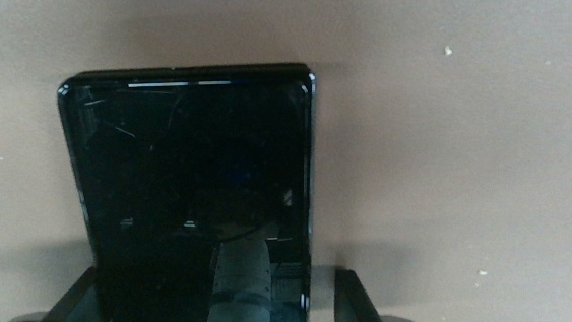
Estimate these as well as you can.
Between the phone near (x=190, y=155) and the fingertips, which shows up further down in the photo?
the fingertips
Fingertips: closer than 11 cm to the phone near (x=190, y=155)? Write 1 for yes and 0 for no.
1
